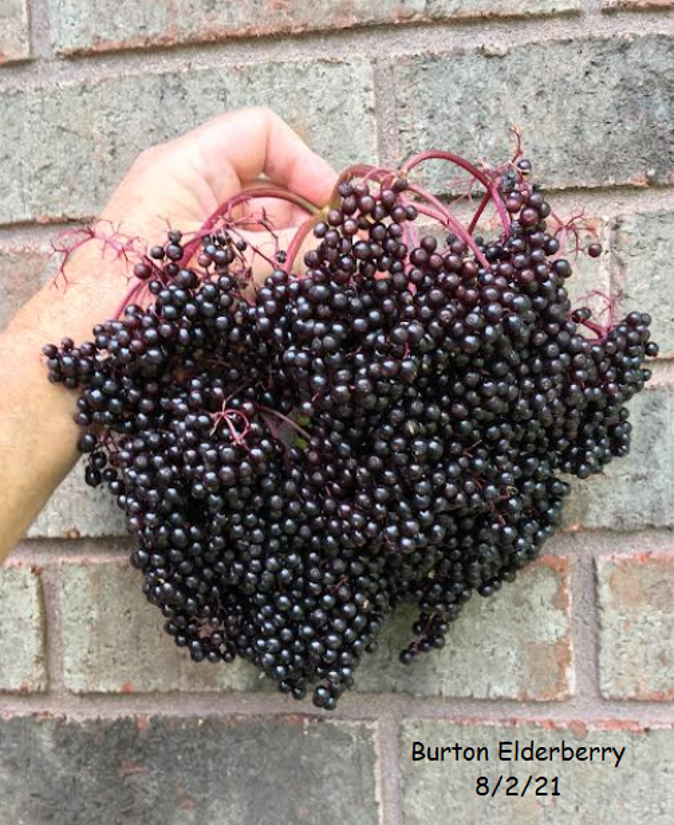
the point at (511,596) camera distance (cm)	49.9
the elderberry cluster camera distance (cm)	39.4
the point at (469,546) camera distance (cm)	43.0
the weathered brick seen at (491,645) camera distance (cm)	50.2
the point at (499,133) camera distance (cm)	48.5
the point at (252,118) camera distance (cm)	45.2
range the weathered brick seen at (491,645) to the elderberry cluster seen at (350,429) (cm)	15.1
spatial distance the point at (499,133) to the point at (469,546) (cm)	16.5
